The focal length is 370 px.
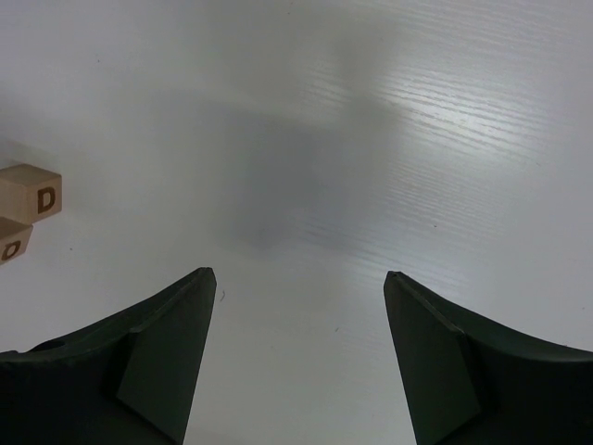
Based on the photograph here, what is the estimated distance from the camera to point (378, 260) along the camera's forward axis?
248 mm

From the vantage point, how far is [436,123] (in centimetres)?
21.1

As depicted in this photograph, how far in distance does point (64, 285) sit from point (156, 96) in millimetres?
182

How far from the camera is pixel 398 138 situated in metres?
0.217

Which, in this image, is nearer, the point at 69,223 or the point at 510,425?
the point at 510,425

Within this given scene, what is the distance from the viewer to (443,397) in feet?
0.288

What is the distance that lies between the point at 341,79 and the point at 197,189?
11.8 cm

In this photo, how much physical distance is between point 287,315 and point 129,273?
0.129 meters

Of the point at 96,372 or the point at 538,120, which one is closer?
the point at 96,372

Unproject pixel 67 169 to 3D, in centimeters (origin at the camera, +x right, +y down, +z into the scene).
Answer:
(-17.0, -4.2, 25.9)

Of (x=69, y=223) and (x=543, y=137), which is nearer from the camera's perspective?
(x=543, y=137)

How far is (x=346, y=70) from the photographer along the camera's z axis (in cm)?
20.8

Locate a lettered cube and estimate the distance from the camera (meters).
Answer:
[30,190], 0.238 meters

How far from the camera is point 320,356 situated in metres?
0.287

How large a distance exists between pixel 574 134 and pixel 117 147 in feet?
0.928

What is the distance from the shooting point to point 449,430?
84mm

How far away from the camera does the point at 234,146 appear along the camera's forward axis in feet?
0.768

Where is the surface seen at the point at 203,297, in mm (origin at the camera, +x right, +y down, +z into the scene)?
(-37, 26, 133)
